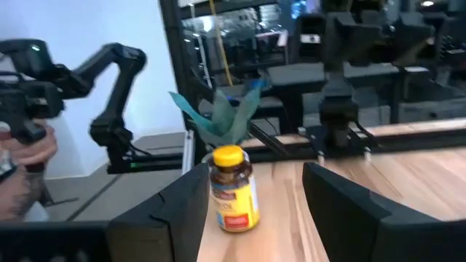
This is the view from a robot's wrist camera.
Operator: In this picture, the yellow cap at [228, 157] is left of the gripper or right?
Robot: left
Operator: Tell me the along-axis distance from the gripper's tips to the yellow cap at [228, 157]. No need to be exact. Don't use digits.
Robot: twenty-two centimetres
